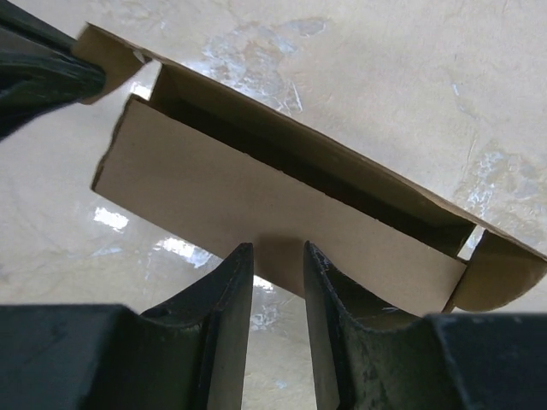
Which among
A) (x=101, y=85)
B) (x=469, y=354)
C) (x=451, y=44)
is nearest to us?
(x=469, y=354)

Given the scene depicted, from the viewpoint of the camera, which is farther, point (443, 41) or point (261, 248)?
point (443, 41)

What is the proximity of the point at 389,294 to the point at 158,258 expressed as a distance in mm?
175

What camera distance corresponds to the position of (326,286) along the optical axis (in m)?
0.093

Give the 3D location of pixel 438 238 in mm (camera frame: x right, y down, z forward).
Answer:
(86, 15, 181)

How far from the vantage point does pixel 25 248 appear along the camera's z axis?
26.0 centimetres

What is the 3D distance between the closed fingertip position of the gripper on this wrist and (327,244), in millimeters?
25

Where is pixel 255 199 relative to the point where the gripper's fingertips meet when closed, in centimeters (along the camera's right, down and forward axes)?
(-1.0, -2.3, 0.8)

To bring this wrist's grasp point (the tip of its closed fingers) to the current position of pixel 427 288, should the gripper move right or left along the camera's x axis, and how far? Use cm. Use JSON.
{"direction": "right", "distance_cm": 6.9}

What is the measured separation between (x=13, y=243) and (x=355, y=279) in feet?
0.871

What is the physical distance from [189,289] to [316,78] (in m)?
0.199

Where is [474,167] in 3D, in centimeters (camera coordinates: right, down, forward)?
(14.2, -3.1, 24.3)

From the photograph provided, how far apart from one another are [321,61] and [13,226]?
0.881 feet

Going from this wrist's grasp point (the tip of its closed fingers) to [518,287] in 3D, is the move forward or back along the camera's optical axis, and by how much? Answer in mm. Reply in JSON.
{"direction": "back", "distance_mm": 28}

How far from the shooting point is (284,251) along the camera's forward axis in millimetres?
159

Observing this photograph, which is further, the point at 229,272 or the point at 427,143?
the point at 427,143

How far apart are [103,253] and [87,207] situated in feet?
0.121

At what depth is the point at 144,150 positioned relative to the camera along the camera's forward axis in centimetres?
15.8

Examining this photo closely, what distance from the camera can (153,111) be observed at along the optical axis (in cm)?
15.6

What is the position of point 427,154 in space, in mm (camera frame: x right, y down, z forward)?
(107, -41, 244)

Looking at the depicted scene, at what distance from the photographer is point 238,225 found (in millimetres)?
159

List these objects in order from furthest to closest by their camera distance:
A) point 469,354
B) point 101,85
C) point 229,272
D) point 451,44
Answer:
point 451,44 → point 101,85 → point 229,272 → point 469,354

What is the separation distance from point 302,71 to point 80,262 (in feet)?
0.730

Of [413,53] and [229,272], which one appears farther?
[413,53]

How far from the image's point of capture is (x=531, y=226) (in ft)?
0.798

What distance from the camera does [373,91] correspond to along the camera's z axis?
0.799 feet

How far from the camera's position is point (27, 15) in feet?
0.348
